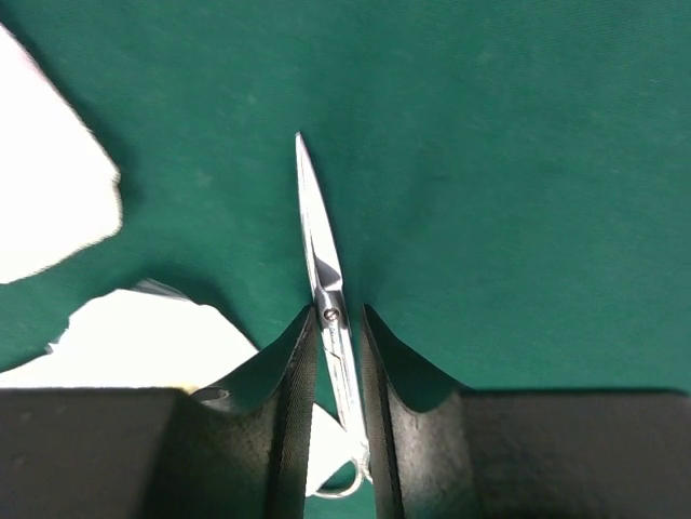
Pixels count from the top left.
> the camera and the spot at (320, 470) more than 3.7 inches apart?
Yes
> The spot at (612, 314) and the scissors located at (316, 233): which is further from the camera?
The spot at (612, 314) is further.
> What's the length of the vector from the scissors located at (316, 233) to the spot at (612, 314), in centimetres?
11.8 centimetres
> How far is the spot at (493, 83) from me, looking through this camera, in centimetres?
Approximately 11.8 centimetres.
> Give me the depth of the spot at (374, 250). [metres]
Roughly 0.138 metres.
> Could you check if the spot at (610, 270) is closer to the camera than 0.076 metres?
No
